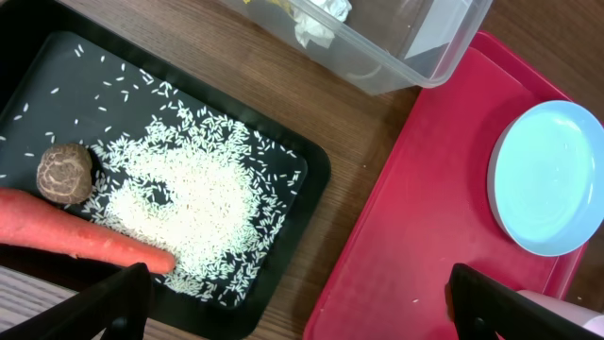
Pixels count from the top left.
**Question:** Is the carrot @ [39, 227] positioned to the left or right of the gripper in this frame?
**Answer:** left

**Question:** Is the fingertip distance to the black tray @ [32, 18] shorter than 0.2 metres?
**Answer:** No

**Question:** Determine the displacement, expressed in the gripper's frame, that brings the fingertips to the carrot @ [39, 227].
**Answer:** Left by 0.195 metres, then down by 0.064 metres, then forward by 0.112 metres

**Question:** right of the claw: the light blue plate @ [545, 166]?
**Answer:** Yes

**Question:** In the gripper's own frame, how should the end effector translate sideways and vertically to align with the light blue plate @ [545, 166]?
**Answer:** Right by 0.305 metres, then down by 0.089 metres

